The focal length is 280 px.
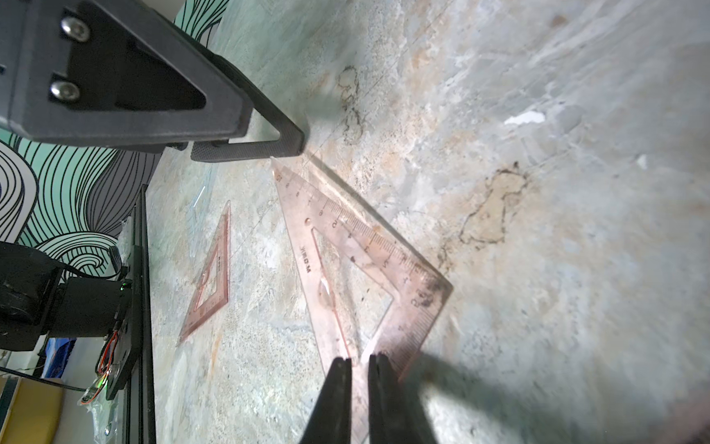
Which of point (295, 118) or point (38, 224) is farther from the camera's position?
point (38, 224)

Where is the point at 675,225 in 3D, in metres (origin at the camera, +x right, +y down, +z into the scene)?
(0.072, 0.001, 0.062)

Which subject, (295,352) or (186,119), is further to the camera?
(295,352)

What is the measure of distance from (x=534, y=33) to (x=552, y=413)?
0.11 metres

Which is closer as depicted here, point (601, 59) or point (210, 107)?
point (601, 59)

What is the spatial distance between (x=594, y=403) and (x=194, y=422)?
215 mm

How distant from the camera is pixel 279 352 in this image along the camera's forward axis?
0.14 metres

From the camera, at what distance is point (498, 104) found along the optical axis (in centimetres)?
9.4

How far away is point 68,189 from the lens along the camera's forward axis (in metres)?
0.53

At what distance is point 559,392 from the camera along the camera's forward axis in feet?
0.23

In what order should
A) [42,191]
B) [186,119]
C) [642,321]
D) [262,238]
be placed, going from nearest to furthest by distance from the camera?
[642,321] < [186,119] < [262,238] < [42,191]

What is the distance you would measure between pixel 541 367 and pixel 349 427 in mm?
54

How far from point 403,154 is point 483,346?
7.1cm

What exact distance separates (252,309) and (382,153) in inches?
4.51

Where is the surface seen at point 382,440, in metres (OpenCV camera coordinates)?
(0.007, 0.052, 0.072)

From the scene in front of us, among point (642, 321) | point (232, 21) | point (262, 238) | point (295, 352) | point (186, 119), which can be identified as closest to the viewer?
point (642, 321)

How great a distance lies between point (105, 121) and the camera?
10.4 cm

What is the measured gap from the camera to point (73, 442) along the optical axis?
1.293 feet

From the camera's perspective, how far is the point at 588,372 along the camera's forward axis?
6.6cm

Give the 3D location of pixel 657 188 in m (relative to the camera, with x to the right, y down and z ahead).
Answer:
(0.071, -0.007, 0.065)

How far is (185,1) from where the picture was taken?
1.602ft

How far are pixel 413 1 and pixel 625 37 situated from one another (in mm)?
91

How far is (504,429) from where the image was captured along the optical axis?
0.244ft
